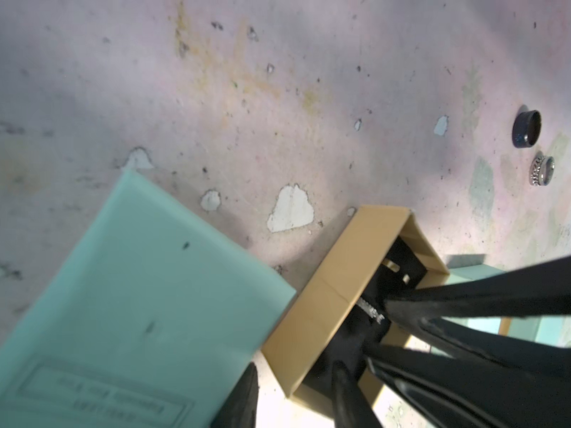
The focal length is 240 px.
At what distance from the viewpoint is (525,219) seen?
194mm

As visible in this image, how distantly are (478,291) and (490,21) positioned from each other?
149 mm

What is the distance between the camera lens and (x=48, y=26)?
0.062m

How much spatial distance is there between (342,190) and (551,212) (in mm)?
252

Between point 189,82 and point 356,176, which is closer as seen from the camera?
point 189,82

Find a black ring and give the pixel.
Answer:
(526,130)

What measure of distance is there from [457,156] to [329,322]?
0.123 m

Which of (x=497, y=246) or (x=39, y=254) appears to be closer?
(x=39, y=254)

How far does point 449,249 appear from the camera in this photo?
0.491ft

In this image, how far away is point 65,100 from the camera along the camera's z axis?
64mm

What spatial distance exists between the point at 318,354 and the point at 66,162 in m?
0.090

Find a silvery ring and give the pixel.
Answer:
(542,170)

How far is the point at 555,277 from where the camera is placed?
2.39 inches

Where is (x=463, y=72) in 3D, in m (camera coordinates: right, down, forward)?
(0.097, -0.072, 0.132)

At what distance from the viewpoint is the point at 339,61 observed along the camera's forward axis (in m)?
0.097

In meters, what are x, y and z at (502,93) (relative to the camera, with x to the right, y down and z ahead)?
(0.138, -0.071, 0.152)

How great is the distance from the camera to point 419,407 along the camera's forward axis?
75mm

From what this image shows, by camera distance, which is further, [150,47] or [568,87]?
[568,87]

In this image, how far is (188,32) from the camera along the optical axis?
7.4cm
